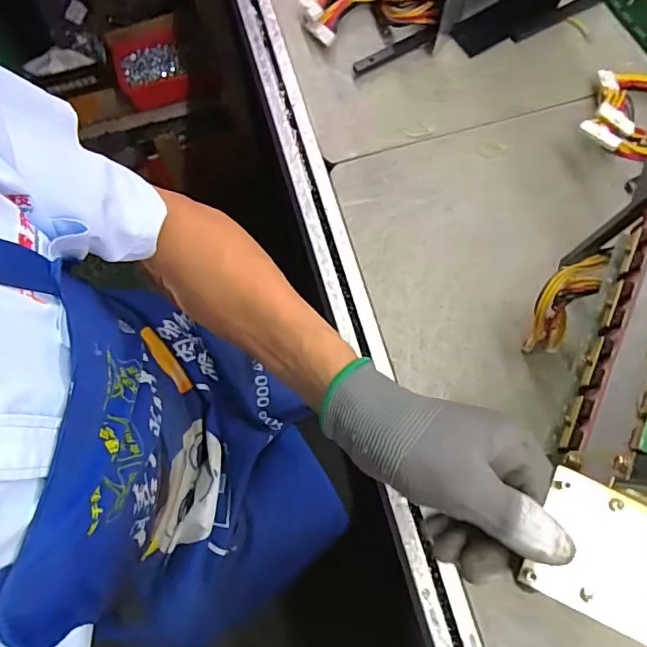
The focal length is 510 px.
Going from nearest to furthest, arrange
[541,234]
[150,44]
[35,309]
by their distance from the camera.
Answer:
[35,309] < [541,234] < [150,44]

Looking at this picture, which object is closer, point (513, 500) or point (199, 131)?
point (513, 500)

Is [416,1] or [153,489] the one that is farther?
[416,1]

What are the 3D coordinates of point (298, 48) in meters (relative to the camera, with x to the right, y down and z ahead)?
(-0.030, -0.317, 0.587)

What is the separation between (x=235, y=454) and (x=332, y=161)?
0.332 metres

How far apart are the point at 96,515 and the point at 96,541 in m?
0.031

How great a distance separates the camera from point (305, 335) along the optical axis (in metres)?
0.325

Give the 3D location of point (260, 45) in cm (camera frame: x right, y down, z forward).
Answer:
(-7.2, -31.7, 58.0)

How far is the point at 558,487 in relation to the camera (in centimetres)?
27.0

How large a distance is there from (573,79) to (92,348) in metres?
0.596

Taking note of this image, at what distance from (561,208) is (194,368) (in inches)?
16.79

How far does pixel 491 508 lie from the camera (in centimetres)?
25.4

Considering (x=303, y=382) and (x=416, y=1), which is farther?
(x=416, y=1)

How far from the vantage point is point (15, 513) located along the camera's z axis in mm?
232

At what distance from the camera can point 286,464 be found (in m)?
0.569

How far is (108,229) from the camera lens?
0.341 m

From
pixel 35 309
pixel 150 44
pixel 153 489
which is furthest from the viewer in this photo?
pixel 150 44

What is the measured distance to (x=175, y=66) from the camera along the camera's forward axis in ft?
3.169

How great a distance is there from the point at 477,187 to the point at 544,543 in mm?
395

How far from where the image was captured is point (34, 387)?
243 millimetres

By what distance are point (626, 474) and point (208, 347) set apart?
428mm

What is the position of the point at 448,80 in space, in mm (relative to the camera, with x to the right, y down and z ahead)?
(140, -272, 575)

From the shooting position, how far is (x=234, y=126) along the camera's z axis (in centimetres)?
105.5
